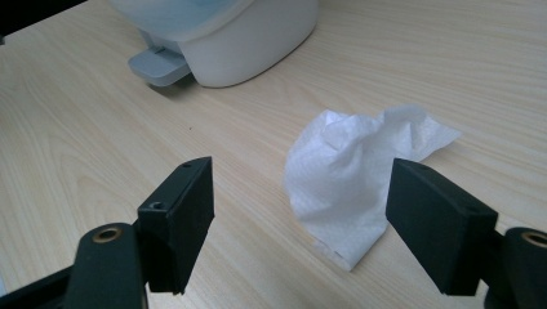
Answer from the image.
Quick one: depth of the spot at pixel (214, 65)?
approx. 254 mm

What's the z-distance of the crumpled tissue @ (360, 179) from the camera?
approx. 148 mm

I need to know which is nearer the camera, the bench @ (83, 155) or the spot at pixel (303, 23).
the bench @ (83, 155)

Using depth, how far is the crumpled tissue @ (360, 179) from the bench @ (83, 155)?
approx. 237 mm

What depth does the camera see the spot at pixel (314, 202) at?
approx. 154 mm

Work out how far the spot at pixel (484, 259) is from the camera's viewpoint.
approx. 66 mm

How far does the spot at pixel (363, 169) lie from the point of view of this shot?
approx. 148 mm

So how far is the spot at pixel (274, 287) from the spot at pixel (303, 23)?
approx. 252 mm

